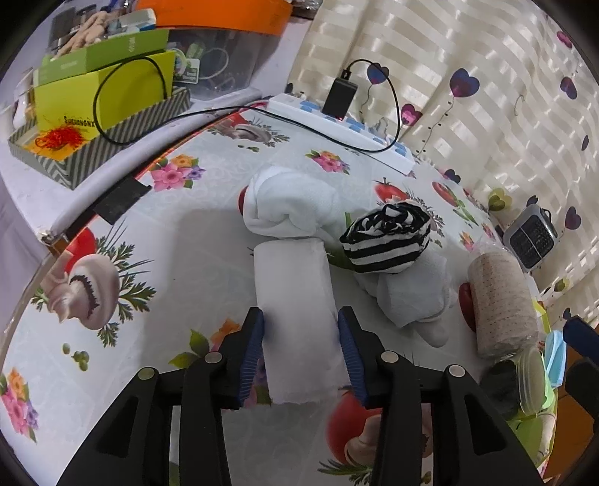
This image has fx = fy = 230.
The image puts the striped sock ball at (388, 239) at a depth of 127 millimeters.
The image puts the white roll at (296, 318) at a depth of 119 millimeters.
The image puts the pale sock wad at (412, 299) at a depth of 131 millimeters.
